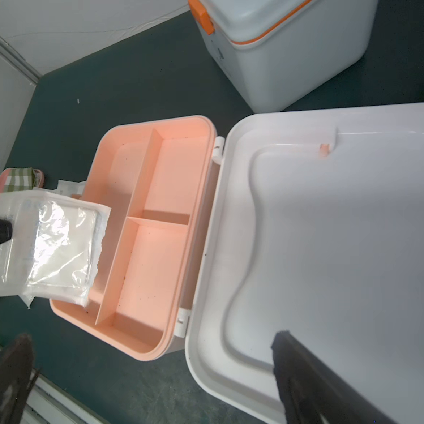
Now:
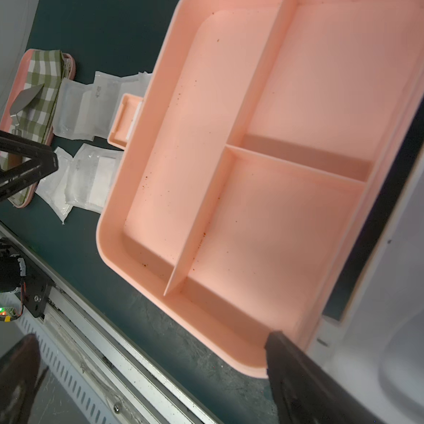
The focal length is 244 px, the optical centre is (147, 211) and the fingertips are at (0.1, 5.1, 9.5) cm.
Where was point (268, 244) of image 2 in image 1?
[159, 275]
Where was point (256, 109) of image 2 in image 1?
[147, 195]
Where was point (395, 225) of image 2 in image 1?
[207, 244]
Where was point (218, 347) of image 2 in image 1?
[130, 349]
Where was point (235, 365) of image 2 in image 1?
[135, 354]
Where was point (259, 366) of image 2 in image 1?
[150, 351]
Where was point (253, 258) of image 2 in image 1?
[152, 286]
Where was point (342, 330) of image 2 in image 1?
[191, 311]
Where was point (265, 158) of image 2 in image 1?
[148, 221]
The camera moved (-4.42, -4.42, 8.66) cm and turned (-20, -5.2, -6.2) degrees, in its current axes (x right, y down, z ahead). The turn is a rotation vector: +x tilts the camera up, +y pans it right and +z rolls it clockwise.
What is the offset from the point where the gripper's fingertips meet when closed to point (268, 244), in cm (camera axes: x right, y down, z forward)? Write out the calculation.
In image 1: (159, 275)
Lens distortion: small
Corrected for the turn = (159, 275) rotated by (20, 5.2, 6.2) degrees = (179, 191)
Parallax in x = 179 - 268 = -89 px
Pixels from centre = 179 - 147 = 32 px
Depth = (focal length × move right - pixels from centre × move ahead) / parallax = (244 × (-4.42) - 32 × 8.66) / (-89) = (-1078.48 - 277.12) / (-89) = -1355.6 / (-89) = 15.2 cm
Right of the camera = (x - centre x) × depth / focal length = (268 - 147) × 15.2 / 244 = 7.5 cm
Down from the camera = (y - centre y) × depth / focal length = (244 - 211) × 15.2 / 244 = 2.1 cm
From the fingertips = (right, down, depth) - fingertips = (7.5, 2.1, 15.2) - (0.1, 5.1, 9.5) = (7.4, -3.0, 5.7) cm
Between the fingers? no
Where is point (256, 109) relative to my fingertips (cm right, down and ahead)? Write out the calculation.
In image 1: (147, 195)
Lens distortion: small
Corrected for the turn = (147, 195) rotated by (20, 5.2, 6.2) degrees = (177, 105)
Parallax in x = 177 - 256 = -79 px
Pixels from centre = 177 - 147 = 30 px
Depth = (focal length × move right - pixels from centre × move ahead) / parallax = (244 × (-4.42) - 30 × 8.66) / (-79) = (-1078.48 - 259.8) / (-79) = -1338.28 / (-79) = 16.9 cm
Right of the camera ≈ 7.6 cm
Down from the camera ≈ -6.6 cm
From the fingertips = (right, down, depth) - fingertips = (7.6, -6.6, 16.9) - (0.1, 5.1, 9.5) = (7.5, -11.7, 7.4) cm
Between the fingers? no
